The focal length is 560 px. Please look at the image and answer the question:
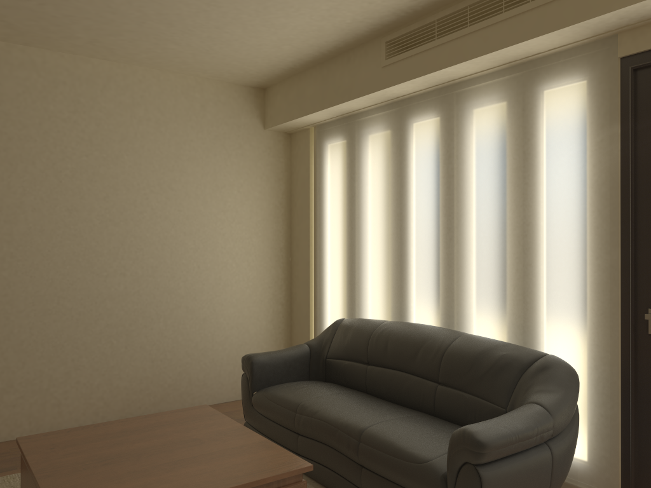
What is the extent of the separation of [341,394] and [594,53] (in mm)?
2562

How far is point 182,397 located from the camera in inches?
198

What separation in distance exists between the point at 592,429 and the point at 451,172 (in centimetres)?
183

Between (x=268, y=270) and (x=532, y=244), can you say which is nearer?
(x=532, y=244)

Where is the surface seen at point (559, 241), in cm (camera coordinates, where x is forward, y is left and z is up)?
(326, -135, 1)

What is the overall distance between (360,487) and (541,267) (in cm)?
165

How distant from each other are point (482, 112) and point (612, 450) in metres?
2.15

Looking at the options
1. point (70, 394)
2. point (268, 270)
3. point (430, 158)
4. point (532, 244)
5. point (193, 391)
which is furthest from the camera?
point (268, 270)

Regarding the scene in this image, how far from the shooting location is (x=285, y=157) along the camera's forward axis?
18.6 ft

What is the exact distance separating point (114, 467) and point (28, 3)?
2.88 m

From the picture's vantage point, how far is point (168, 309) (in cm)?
496

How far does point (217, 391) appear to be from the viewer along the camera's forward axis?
523 centimetres

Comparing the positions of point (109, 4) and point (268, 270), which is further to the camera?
point (268, 270)

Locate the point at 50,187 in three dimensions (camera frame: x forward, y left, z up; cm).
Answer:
(442, 215, 44)

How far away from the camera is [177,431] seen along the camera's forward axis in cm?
300

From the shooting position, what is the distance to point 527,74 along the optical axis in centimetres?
344

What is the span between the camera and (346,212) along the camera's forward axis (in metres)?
4.92

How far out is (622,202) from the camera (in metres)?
2.98

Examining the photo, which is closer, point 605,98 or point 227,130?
point 605,98

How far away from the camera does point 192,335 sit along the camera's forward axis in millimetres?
5091

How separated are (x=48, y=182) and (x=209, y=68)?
5.34 feet

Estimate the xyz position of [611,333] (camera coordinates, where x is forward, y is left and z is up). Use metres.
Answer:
(3.01, -1.53, -0.48)

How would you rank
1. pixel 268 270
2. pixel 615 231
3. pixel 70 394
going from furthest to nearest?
pixel 268 270, pixel 70 394, pixel 615 231
